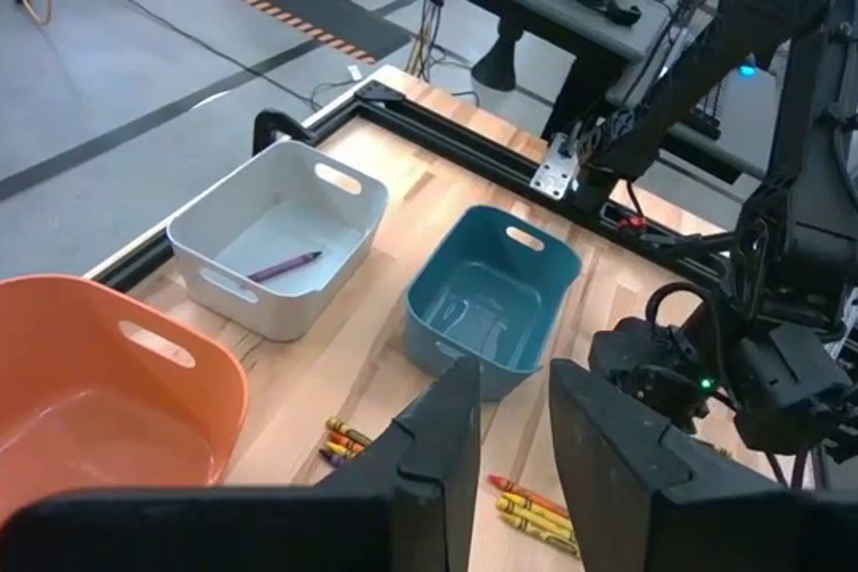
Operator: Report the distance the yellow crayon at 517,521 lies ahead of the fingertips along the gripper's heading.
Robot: About 0.249 metres
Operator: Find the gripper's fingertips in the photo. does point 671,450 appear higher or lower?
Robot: Lower
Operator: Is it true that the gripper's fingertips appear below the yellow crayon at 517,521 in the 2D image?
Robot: No
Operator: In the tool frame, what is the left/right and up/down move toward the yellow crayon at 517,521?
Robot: 0.029 metres to the right and 0.281 metres down
